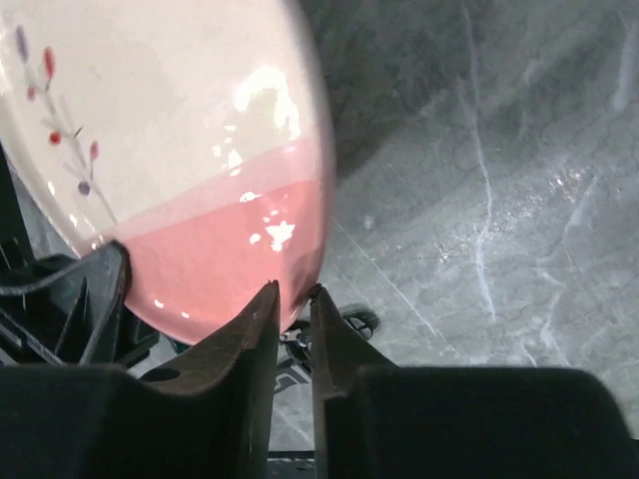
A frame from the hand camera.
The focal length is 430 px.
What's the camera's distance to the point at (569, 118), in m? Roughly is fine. 0.14 meters
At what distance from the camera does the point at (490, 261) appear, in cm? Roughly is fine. 19 centimeters
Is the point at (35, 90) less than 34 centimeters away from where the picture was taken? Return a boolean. true
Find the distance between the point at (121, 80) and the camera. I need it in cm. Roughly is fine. 16 centimeters
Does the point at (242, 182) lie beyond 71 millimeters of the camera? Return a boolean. true
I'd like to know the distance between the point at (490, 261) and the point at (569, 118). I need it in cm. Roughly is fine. 7 centimeters
